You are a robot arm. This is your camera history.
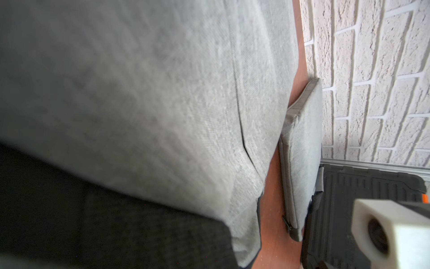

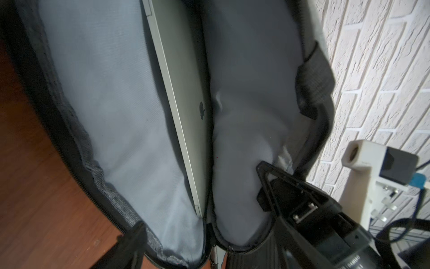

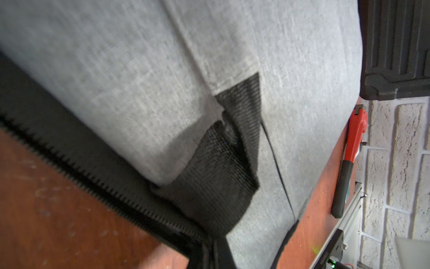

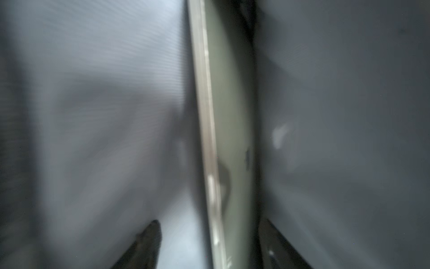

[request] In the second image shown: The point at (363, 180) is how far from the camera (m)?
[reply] 0.160m
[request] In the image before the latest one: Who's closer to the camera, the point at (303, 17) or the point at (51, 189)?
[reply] the point at (51, 189)
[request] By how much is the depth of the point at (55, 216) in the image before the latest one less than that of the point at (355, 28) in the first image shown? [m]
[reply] 0.306m
